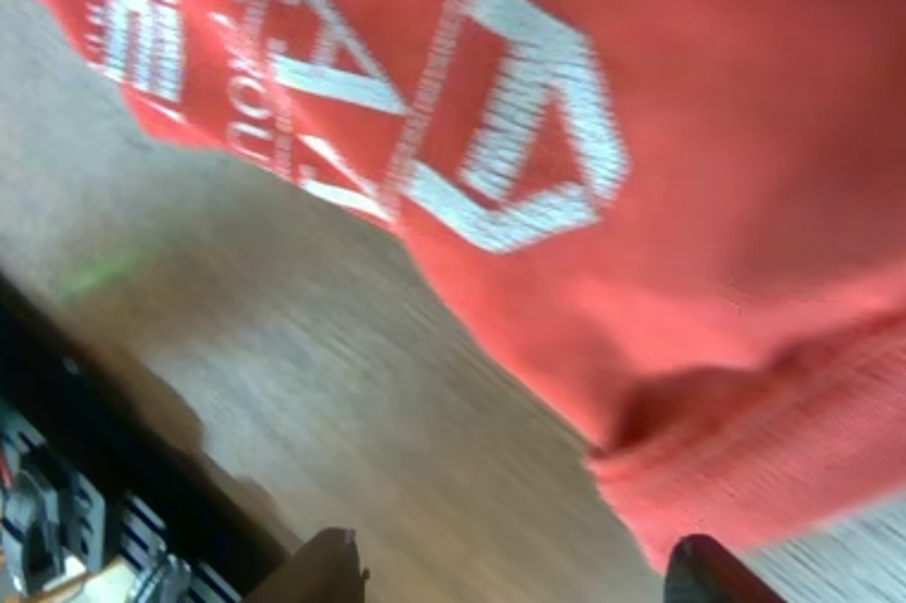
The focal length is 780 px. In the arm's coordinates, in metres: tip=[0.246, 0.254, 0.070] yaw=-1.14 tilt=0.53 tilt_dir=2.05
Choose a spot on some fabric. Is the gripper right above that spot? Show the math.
Fabric: at (802, 129)
Spot straight below the gripper: (720, 303)
Error right in the image ≈ 0.010 m
Error up in the image ≈ 0.037 m
Image right, in the arm's axes = (cos(yaw), sin(yaw)) = (cos(-1.14), sin(-1.14)) = (0.418, -0.909)
Image up, in the arm's axes = (-sin(yaw), cos(yaw)) = (0.909, 0.418)
Move = error right × image right + error up × image up = 0.010 × (0.418, -0.909) + 0.037 × (0.909, 0.418) = (0.038, 0.006) m
New position = tip + move = (0.246, 0.254) + (0.038, 0.006) = (0.284, 0.260) m
Length of the move = √(0.038² + 0.006²) = 0.038 m
Lined up (within 0.02 m)? 0.038 ≥ 0.02, so no
